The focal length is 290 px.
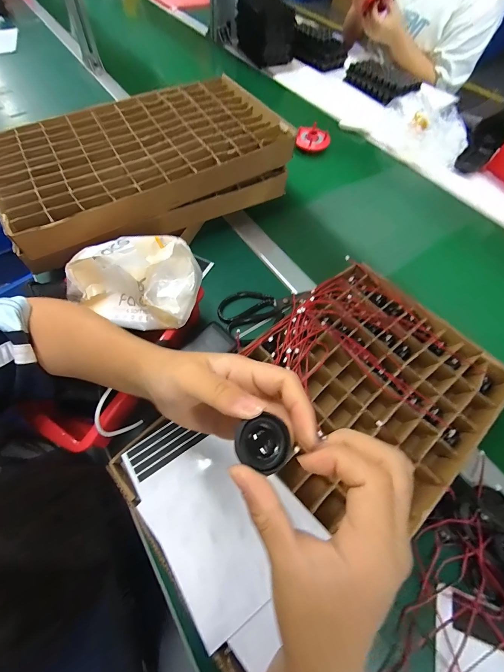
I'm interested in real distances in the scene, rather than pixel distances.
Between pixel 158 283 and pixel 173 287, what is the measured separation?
0.02m

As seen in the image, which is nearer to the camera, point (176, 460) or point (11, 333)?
point (11, 333)

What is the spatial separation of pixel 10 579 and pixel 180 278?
0.28 meters

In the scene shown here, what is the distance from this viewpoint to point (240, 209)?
50.4cm

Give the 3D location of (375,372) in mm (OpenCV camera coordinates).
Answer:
(156, 44, 402)

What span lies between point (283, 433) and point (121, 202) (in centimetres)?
35.3

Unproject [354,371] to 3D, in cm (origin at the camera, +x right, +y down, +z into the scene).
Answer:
(13.1, 4.3, 40.6)

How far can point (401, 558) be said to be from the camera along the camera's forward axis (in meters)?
0.15

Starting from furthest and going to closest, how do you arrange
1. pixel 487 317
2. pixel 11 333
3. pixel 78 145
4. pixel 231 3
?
1. pixel 231 3
2. pixel 487 317
3. pixel 78 145
4. pixel 11 333

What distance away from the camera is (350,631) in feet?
0.46

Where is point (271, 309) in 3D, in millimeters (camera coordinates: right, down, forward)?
(27, -44, 460)

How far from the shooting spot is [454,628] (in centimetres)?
32.5

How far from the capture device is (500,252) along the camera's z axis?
1.976 feet

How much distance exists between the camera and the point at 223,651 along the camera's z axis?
0.887ft

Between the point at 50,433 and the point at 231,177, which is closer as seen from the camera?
the point at 50,433

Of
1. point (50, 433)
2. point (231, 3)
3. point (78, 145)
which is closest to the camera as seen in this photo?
point (50, 433)

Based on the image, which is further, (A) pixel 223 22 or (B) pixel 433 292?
(A) pixel 223 22

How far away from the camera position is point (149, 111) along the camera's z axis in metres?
0.47

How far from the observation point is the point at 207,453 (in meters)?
0.33

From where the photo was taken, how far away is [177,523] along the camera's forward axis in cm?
30.2

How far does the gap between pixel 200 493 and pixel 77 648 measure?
0.14 m

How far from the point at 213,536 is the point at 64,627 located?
13.5cm

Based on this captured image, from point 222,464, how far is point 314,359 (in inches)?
6.73
